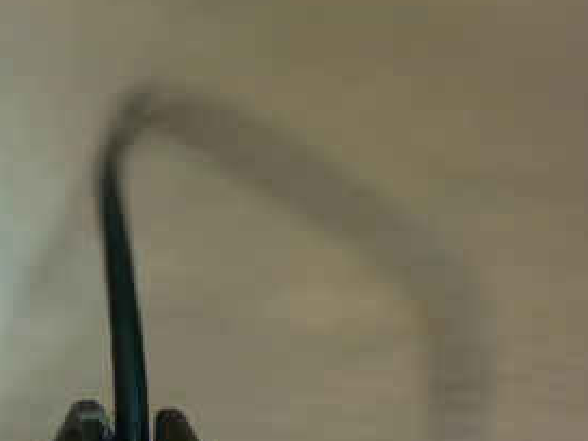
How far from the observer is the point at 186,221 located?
264mm

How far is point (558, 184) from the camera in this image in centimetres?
36.8

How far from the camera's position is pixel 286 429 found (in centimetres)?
26.3

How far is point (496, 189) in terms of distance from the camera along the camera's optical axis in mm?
347

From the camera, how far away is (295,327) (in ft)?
0.904

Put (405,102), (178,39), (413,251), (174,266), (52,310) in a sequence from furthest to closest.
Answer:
(405,102)
(413,251)
(178,39)
(174,266)
(52,310)

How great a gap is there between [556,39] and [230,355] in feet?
0.840

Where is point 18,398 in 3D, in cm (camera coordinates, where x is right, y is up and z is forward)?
(-8.9, -5.8, 21.7)

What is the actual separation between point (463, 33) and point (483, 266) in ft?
0.388

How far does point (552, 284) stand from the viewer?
1.141 feet

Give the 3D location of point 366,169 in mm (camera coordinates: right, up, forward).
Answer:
(29, 22, 313)

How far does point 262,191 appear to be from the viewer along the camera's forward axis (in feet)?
0.933

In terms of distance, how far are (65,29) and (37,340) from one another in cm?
12.0

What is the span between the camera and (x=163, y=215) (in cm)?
26.0

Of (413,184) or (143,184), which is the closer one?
(143,184)

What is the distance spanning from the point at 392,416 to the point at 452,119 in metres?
0.140

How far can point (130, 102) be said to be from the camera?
26.5cm

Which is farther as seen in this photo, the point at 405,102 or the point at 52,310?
the point at 405,102

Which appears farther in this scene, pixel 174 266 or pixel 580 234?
pixel 580 234

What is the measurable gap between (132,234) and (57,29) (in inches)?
3.38

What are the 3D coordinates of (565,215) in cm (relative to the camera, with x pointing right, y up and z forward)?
(12.4, 0.3, 36.4)

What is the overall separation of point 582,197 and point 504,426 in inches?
4.92

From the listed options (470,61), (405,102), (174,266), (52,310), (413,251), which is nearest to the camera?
(52,310)
